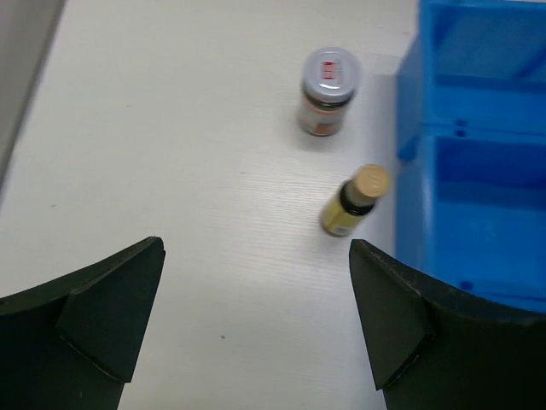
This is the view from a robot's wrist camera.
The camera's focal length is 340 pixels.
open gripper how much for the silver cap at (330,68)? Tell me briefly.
Close to 6.0 cm.
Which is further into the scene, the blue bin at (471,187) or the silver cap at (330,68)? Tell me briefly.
My answer is the blue bin.
